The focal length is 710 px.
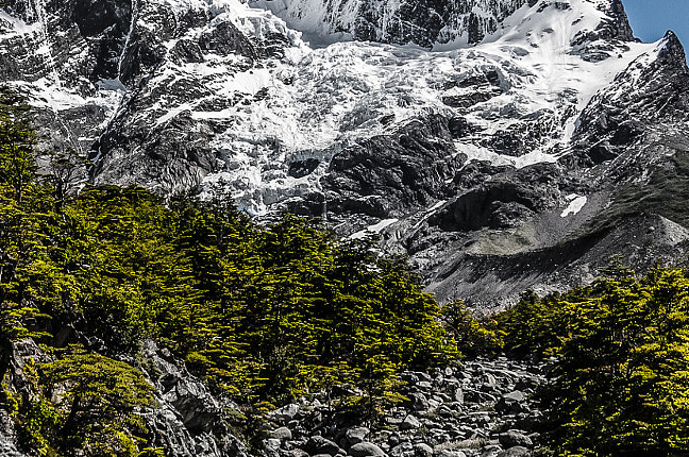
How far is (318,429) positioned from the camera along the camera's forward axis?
43.3 m

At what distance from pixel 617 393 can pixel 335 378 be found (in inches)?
705

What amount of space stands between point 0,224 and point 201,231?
105ft

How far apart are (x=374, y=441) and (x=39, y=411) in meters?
20.0

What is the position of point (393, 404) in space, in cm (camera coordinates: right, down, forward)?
(266, 1093, 4811)

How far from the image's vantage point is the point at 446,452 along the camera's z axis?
37671 millimetres

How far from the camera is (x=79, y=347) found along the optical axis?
2671 cm

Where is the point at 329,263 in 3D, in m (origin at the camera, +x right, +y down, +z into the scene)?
(-1.62, 2.33, 54.67)

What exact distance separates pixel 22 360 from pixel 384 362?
81.4 feet

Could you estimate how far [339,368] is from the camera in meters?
43.3

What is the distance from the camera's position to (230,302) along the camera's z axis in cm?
4456

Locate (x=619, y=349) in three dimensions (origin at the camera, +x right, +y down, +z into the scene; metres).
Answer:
(10.53, 4.52, 30.91)

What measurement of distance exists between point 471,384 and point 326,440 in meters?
24.9

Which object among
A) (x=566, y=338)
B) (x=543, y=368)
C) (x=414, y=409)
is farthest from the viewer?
(x=543, y=368)

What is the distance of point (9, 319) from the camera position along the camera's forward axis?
2414 centimetres

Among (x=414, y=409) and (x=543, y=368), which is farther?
(x=543, y=368)

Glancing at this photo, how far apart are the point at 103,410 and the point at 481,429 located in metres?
24.9

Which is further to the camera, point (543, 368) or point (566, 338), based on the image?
point (543, 368)

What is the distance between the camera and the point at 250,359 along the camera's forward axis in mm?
42858

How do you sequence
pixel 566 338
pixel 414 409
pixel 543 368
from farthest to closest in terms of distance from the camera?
1. pixel 543 368
2. pixel 414 409
3. pixel 566 338

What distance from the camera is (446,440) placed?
1660 inches

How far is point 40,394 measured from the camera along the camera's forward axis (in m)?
25.0
